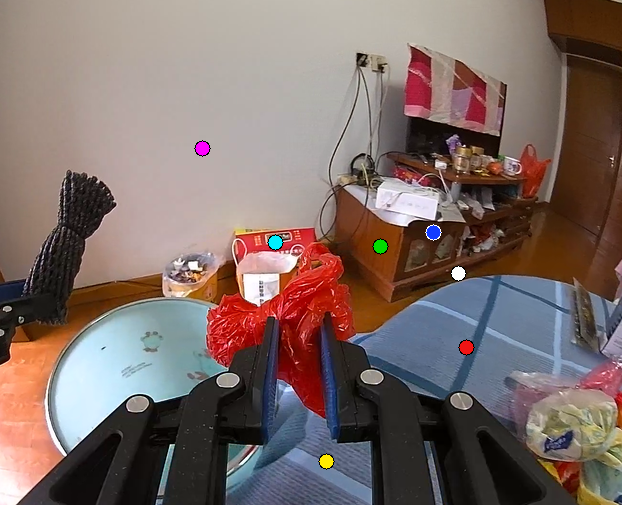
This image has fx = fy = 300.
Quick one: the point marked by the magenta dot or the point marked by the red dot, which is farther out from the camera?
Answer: the point marked by the magenta dot
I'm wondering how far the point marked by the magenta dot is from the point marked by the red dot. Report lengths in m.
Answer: 1.16 metres
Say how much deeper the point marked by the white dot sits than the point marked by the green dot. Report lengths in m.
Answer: 0.20 metres
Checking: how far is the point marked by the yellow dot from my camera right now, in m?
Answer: 0.15 metres
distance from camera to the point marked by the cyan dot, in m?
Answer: 1.21 metres
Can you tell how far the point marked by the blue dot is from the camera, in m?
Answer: 1.20 metres
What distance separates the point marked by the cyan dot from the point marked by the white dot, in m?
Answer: 0.99 metres
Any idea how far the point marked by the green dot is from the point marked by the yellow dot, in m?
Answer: 1.14 metres
